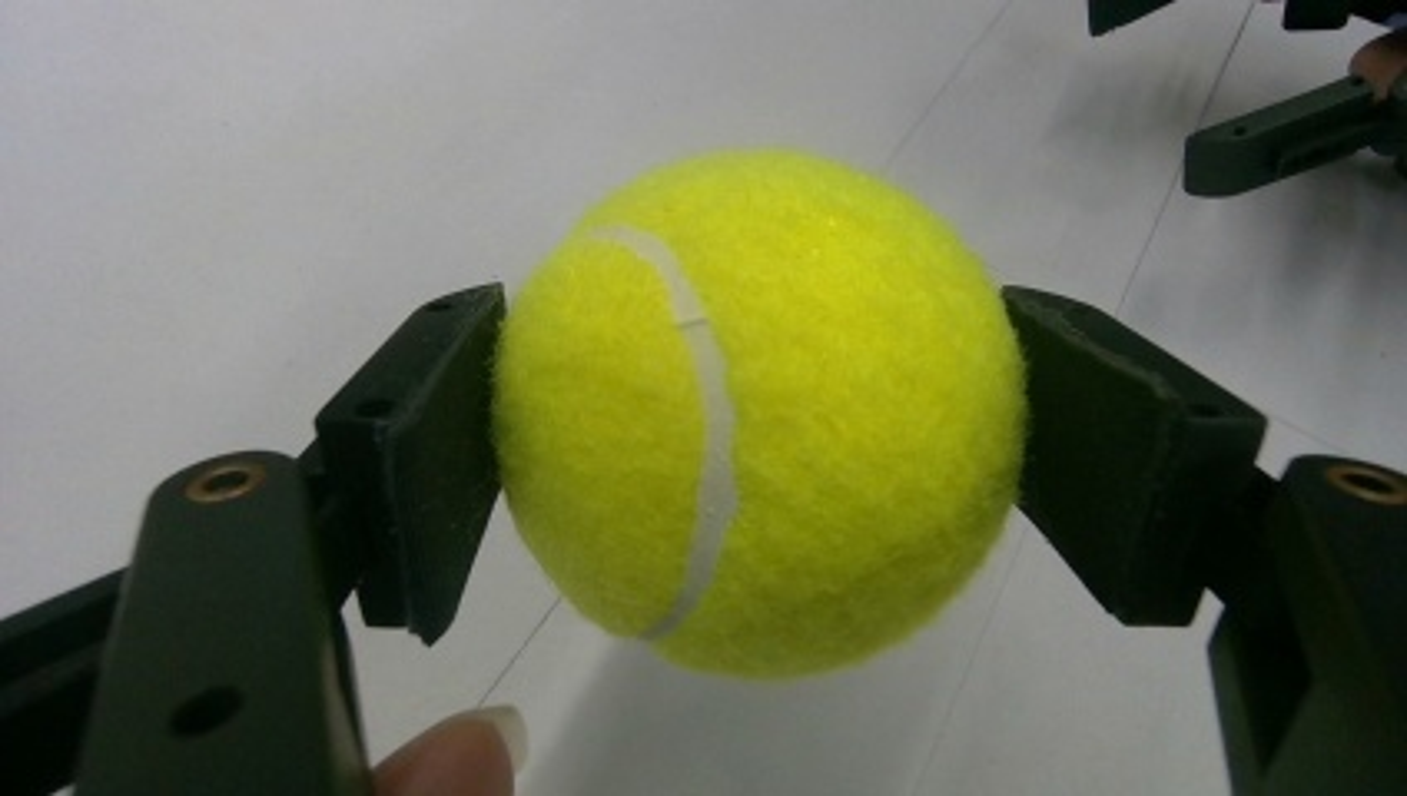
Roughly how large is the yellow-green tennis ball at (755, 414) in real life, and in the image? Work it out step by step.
Real size ≈ 6.9 cm
Endpoints: (496, 414), (1023, 414)
Size in the image = 1023 − 496 = 527 px
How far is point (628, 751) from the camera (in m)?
0.158
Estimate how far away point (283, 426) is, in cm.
18.8
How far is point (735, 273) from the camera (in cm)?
8.3
